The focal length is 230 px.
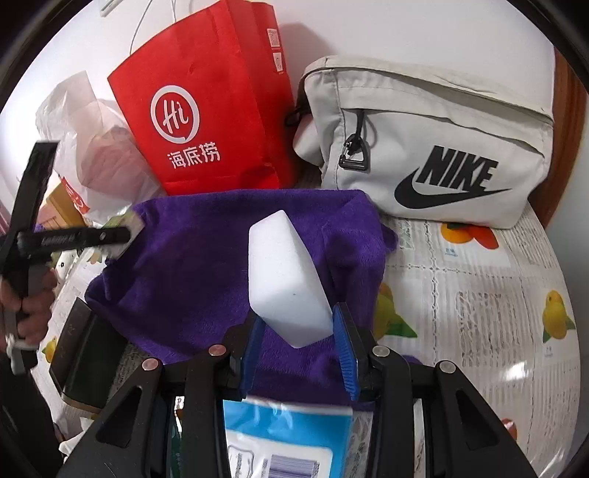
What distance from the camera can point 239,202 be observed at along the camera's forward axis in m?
0.28

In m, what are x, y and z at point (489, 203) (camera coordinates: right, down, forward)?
(0.213, -0.052, 0.184)

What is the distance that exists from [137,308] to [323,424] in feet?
0.82

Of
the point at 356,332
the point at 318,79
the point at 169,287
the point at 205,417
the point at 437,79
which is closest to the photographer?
the point at 205,417

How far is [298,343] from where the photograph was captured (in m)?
0.12

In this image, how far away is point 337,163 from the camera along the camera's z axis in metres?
0.23

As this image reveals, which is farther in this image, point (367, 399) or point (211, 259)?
point (211, 259)

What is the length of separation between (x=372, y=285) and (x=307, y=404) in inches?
3.98

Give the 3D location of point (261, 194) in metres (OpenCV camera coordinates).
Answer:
(-0.046, -0.067, 0.266)

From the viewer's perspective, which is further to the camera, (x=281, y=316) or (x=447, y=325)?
(x=447, y=325)

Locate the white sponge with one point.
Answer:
(285,279)

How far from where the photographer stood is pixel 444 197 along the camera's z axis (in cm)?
19.8

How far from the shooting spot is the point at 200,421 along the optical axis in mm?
42

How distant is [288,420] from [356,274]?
11.7cm

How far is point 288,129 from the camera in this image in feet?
0.89

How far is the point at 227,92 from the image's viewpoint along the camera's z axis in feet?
0.62

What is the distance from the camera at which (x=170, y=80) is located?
0.17m

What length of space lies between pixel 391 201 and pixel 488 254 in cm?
13.6
